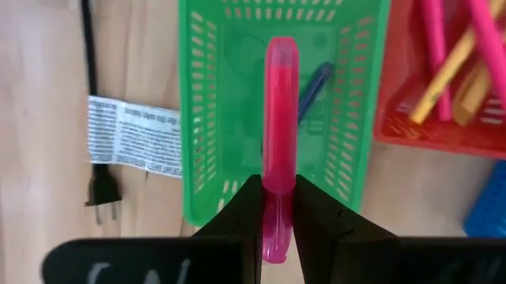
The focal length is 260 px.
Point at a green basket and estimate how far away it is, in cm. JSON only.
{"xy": [201, 118], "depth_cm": 17.6}
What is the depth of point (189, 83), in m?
0.153
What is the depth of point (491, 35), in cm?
16.1
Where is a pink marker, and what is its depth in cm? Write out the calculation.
Location: (278, 142)
Opposite edges: (278, 263), (282, 37)
Apparent size = √((282 - 278)² + (263 - 37)²) = 226 px
Real size ≈ 8.5 cm
Depth = focal length · real size / apparent size = 260 · 8.5 / 226 = 9.8 cm
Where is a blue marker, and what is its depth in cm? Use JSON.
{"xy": [315, 87], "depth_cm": 19.5}
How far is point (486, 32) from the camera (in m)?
0.161
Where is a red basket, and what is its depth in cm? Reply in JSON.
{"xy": [443, 125], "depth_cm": 18.5}
